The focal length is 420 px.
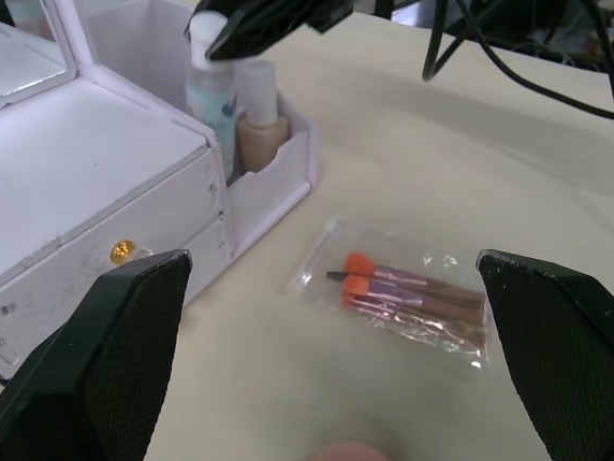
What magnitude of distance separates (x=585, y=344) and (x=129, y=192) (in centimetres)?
21.1

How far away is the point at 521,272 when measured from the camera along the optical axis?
0.282ft

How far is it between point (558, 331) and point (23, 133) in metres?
0.30

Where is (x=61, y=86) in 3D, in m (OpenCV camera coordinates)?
(-0.181, -0.106, 0.301)

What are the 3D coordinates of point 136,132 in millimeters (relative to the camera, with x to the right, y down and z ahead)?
(-107, -61, 259)

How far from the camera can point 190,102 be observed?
0.29 metres

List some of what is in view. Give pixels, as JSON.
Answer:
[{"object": "clear bottle", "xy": [207, 76]}]

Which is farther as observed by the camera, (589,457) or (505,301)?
(505,301)

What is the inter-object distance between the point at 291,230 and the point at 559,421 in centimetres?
30.9

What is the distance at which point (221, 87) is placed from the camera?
27.7 centimetres

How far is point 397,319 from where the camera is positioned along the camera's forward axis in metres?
0.31

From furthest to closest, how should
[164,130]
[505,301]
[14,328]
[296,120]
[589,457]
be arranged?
[296,120], [164,130], [14,328], [505,301], [589,457]

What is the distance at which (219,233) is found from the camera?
297 millimetres

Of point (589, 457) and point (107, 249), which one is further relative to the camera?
point (107, 249)

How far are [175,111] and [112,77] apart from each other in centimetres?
6.5

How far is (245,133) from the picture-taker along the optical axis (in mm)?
346

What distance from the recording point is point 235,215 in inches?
12.27

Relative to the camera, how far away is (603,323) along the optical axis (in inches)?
2.57
